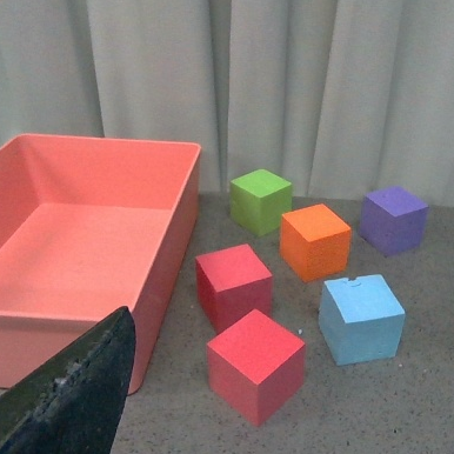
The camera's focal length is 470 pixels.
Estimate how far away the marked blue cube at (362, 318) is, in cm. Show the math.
Real size ≈ 7.9 cm
Opposite edges: (356, 277), (368, 360)
Size in pixels = sqrt((368 - 356)^2 + (360 - 277)^2) = 84 px
Depth = focal length * real size / size in pixels = 470 * 7.9 / 84 = 44.2 cm
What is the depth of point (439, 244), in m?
0.638
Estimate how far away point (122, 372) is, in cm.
9.2
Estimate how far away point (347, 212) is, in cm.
69.3
